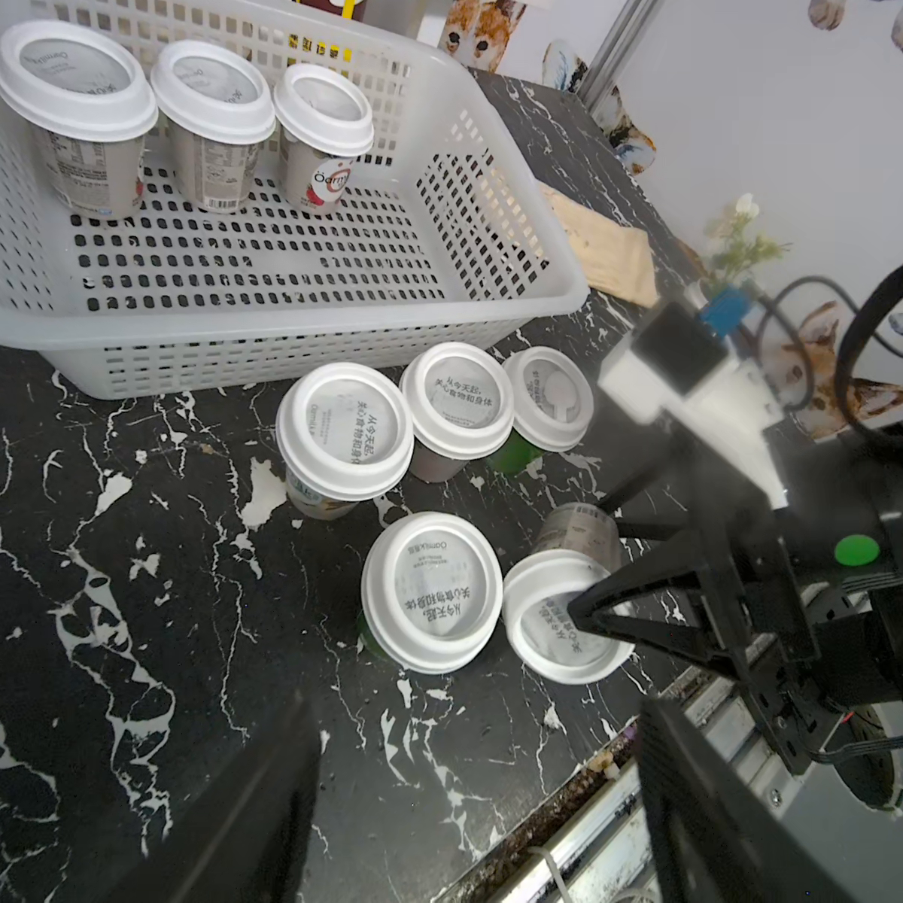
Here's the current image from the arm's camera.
* **offset to the yogurt lid @ column 69, row 80, gripper frame:** left by 229 millimeters, up by 129 millimeters, forward by 272 millimeters
* **axial distance tip to the cup lid @ column 325, row 110:** 370 millimeters
* **gripper line to the white basket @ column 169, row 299, vertical (wrist cam):** up by 17 millimeters
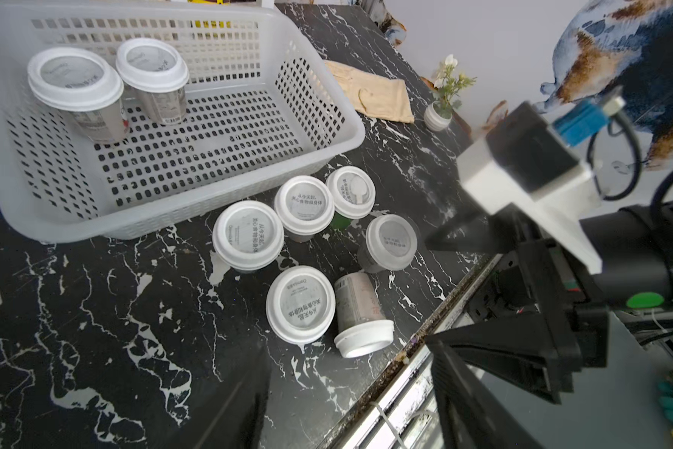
* **offset to the white basket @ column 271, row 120, gripper frame:** left by 138 millimeters, up by 29 millimeters, forward by 393 millimeters
* **axial distance tip to the cup lid @ column 75, row 82:** 233 millimeters
* **gripper line to the cup lid @ column 75, row 82, vertical (wrist cam):** up by 86 millimeters
